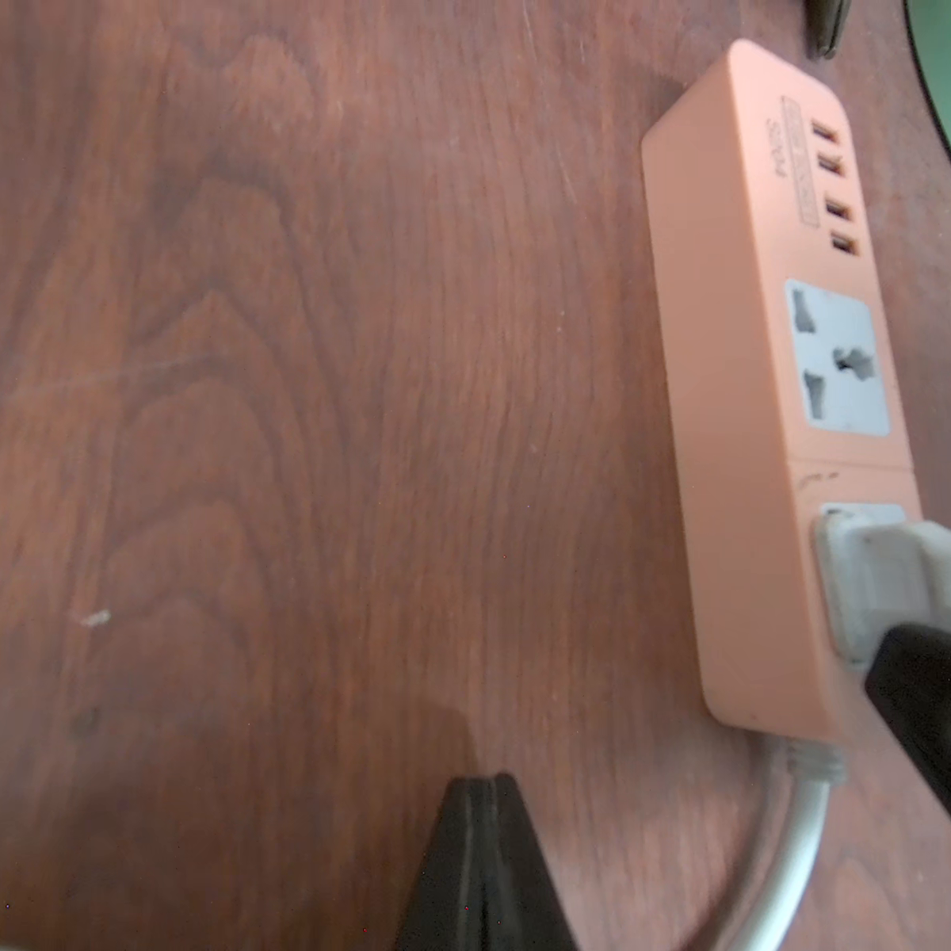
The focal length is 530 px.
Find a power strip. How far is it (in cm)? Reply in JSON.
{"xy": [790, 437], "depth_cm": 11.1}
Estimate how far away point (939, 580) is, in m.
0.09
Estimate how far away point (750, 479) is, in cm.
11.7
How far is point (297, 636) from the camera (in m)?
0.09
